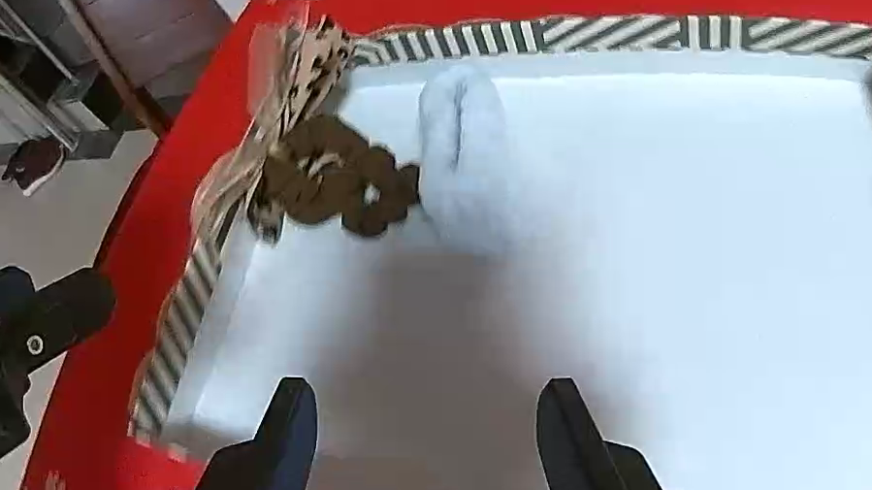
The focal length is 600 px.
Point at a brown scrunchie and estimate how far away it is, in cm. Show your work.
Position in the image: (322, 174)
Edges: (315, 223), (366, 140)
Apparent span = sqrt((366 - 315)^2 + (223 - 140)^2) = 97 px
Physical span: about 4.8 cm
Depth = focal length * physical span / apparent span = 600 * 4.8 / 97 = 29.7 cm
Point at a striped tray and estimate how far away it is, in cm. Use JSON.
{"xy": [742, 257], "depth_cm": 21.5}
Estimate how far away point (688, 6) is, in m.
0.296
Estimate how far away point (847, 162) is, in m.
0.215
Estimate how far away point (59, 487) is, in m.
0.276
